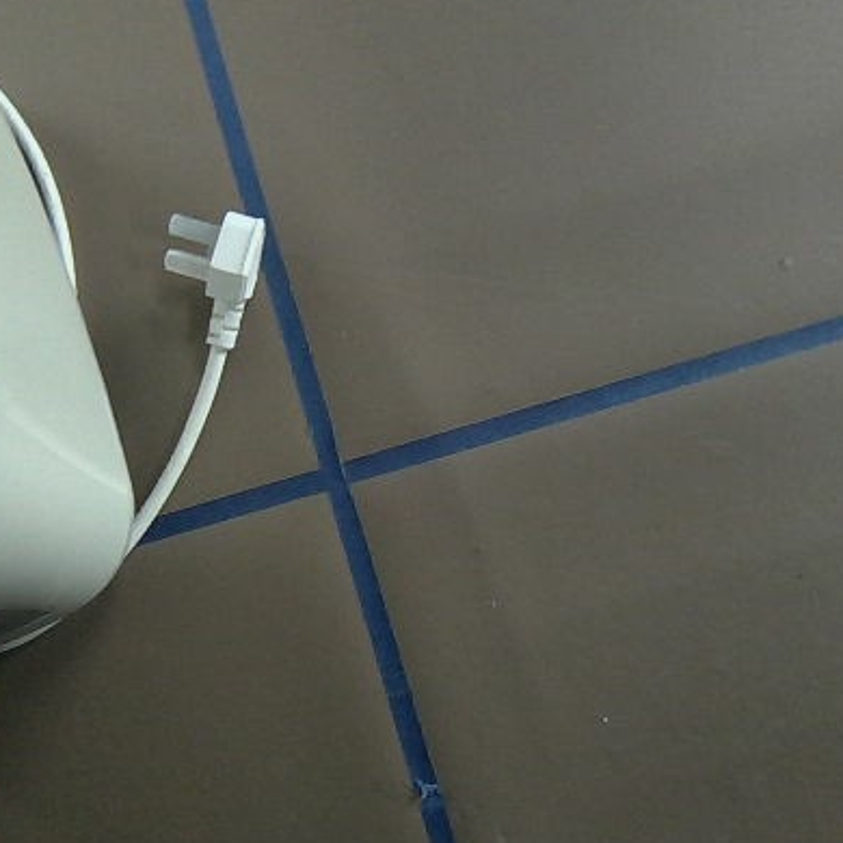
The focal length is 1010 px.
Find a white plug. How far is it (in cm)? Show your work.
Location: (228, 273)
Opposite edges: (170, 271), (253, 285)
Apparent size = sqrt((253 - 170)**2 + (285 - 271)**2) = 84 px
Real size ~ 3.5 cm
Depth = focal length * real size / apparent size = 1010 * 3.5 / 84 = 42.1 cm
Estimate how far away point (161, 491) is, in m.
0.416
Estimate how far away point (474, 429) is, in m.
0.417
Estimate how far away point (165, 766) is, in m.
0.407
